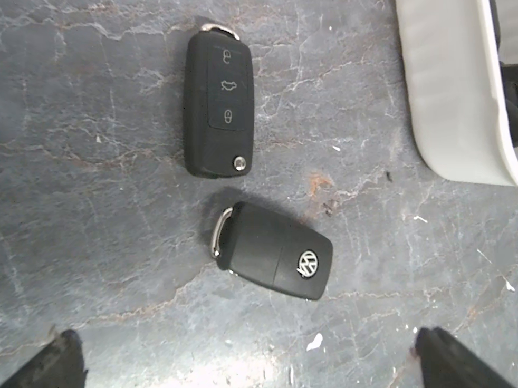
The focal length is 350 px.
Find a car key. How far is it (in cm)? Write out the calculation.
Position in the image: (220, 69)
Edge pixels: (184, 100), (253, 100)
Apparent size = 253 - 184 = 69 px
Actual size ≈ 3.3 cm
Distance = focal length * actual size / apparent size = 350 * 3.3 / 69 = 16.7 cm
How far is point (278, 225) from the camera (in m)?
0.172
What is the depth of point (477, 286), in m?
0.284
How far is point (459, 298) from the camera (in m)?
0.271
